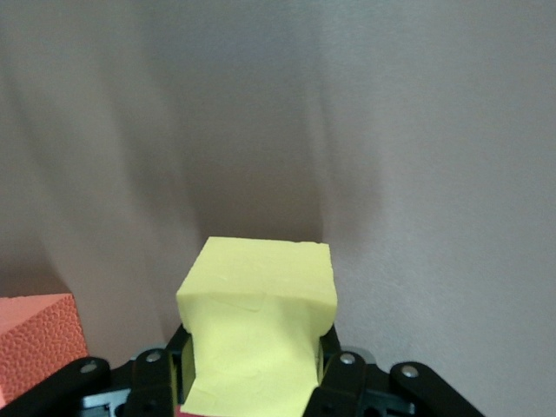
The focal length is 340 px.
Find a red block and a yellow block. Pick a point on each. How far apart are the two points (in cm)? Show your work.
Red block: pixel (41, 332), depth ≈ 20.3 cm
Yellow block: pixel (257, 300), depth ≈ 12.9 cm
Difference across the image ≈ 14.2 cm
Depth difference = 20.3 - 12.9 = 7.4 cm
Straight-line distance = √(difference across the image² + depth difference²) = √(14.2² + 7.4²) = 16.0 cm
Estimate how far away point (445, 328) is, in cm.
19.4
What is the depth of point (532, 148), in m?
0.169
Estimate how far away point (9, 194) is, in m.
0.219
